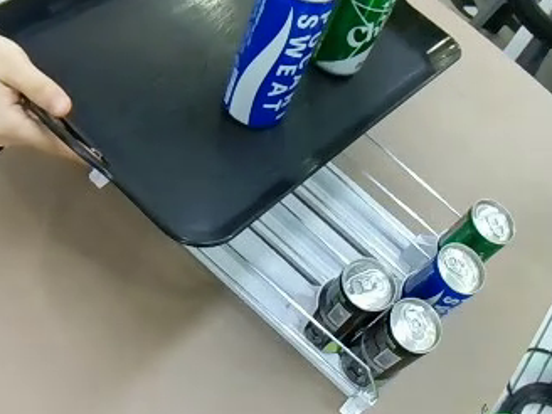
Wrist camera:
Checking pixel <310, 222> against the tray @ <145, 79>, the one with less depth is the tray @ <145, 79>.
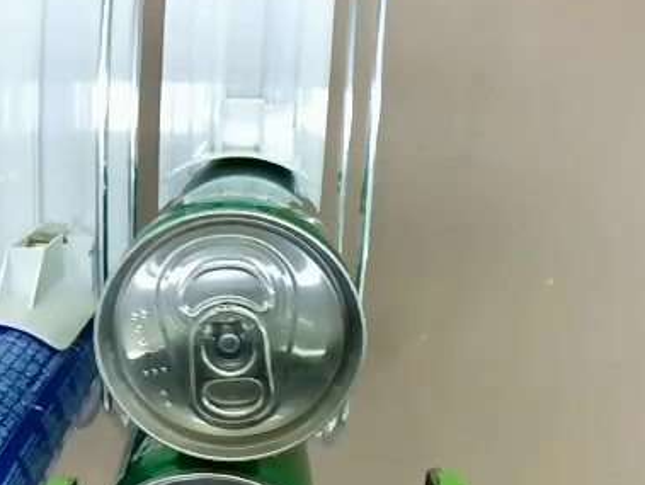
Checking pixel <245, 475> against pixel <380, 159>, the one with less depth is pixel <245, 475>.
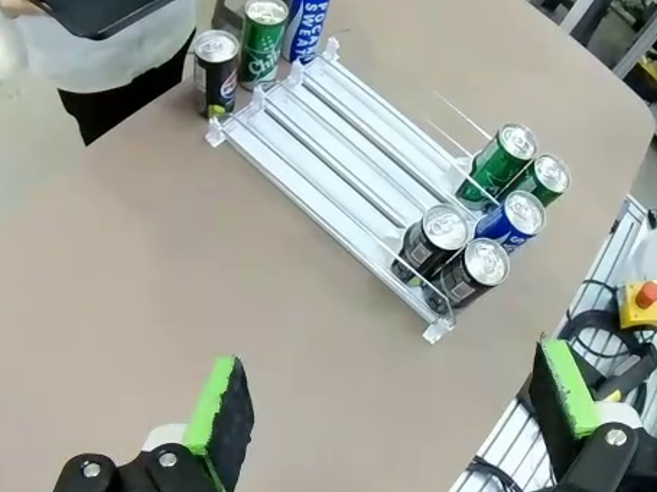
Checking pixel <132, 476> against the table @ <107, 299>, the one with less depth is pixel <132, 476>.
